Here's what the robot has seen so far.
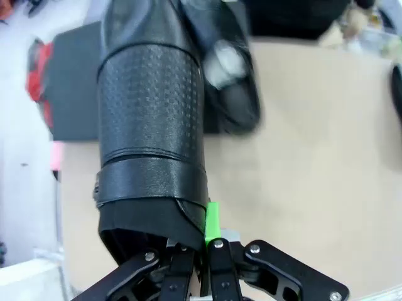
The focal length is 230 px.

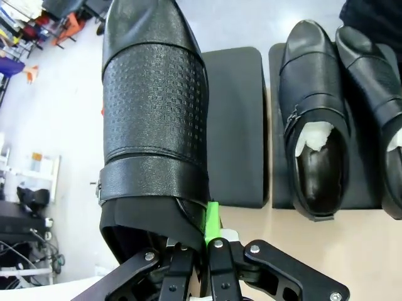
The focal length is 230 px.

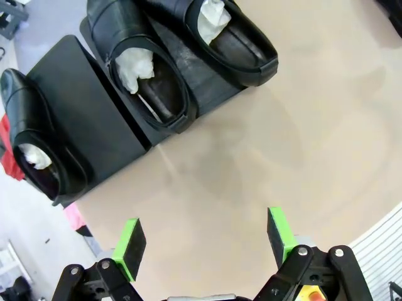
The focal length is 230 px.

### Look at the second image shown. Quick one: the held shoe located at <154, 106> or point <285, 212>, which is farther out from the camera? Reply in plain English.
The more distant is point <285, 212>.

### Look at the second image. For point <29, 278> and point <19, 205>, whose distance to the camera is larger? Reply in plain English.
Point <19, 205> sits farther back.

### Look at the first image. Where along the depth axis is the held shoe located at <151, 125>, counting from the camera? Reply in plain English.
It's roughly 10.9 centimeters from the lens.

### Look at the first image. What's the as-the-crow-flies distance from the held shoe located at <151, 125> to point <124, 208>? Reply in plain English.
Just about 4.1 centimeters.

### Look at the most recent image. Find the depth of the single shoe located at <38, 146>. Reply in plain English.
It's 26.4 centimeters away.

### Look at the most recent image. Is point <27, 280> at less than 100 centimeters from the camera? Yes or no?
No.

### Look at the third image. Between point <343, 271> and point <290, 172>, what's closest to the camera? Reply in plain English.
The nearer one is point <343, 271>.

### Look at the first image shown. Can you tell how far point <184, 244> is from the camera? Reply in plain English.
Around 10.0 centimeters.

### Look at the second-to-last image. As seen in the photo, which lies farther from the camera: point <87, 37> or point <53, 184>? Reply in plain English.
Point <87, 37>, it's more distant.

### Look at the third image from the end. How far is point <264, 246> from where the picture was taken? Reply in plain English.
Looks like 9.9 centimeters.

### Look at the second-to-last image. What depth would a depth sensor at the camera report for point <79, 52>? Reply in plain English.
Around 253.2 centimeters.

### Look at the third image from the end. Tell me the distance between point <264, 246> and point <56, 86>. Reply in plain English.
It's about 51.2 centimeters.

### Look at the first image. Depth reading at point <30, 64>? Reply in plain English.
About 72.9 centimeters.

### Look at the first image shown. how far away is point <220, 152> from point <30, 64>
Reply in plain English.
I'd say 91.1 centimeters.

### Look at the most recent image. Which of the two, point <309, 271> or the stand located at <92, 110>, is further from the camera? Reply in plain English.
It would be the stand located at <92, 110>.

